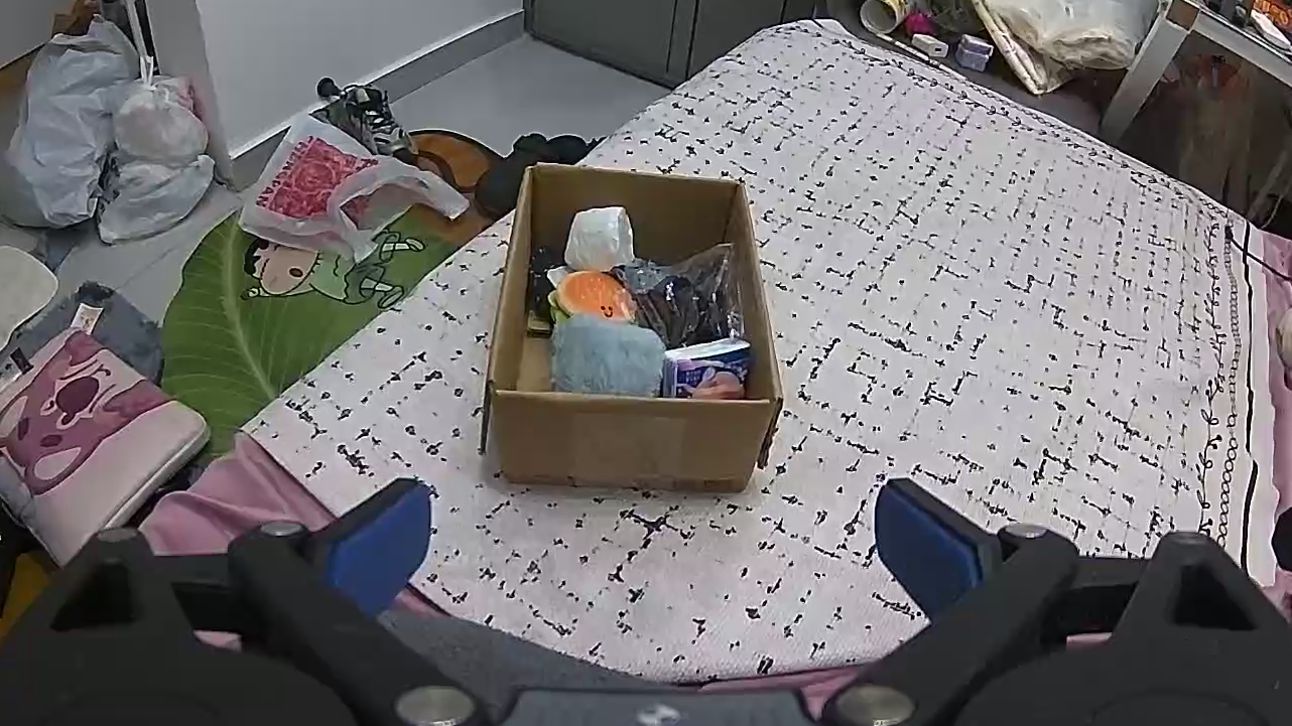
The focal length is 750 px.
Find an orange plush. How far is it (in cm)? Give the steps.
Position in the image: (596, 293)
Edges: (554, 291), (632, 298)
Apparent size = sqrt((632 - 554)^2 + (298 - 291)^2) = 78 px
Physical size: about 5.2 cm
Distance from the camera = focal length * physical size / apparent size = 750 * 5.2 / 78 = 50.0 cm
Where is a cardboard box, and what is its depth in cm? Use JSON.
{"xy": [633, 443], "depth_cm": 39.2}
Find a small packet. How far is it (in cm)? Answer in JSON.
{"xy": [708, 365], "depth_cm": 41.0}
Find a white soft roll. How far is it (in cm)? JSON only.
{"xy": [601, 236], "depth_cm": 49.6}
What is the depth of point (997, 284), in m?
0.583
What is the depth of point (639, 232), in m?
0.531
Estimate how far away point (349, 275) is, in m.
1.135
